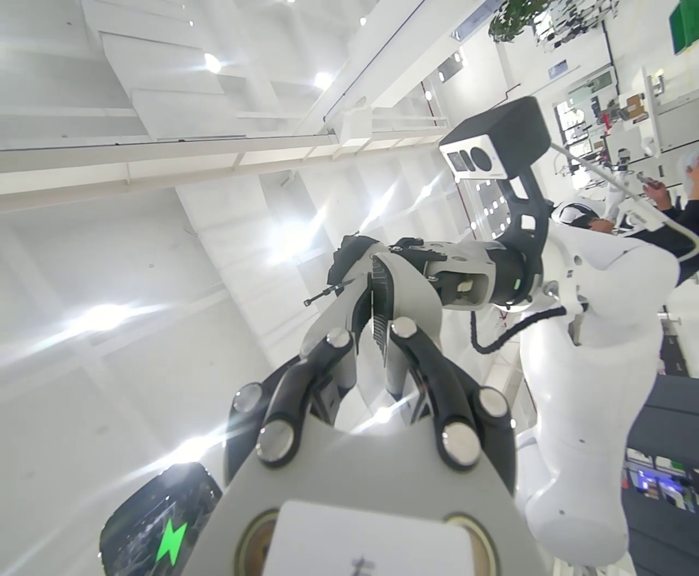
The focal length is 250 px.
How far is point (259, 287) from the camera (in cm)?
502.1
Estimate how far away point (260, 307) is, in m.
5.02
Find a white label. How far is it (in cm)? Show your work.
Position in the image: (317, 539)
Edge pixels: (273, 538), (469, 538)
Apparent size = 469 - 273 = 196 px
Actual size ≈ 3.6 cm
Distance = focal length * actual size / apparent size = 250 * 3.6 / 196 = 4.6 cm
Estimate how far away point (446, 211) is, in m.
7.41
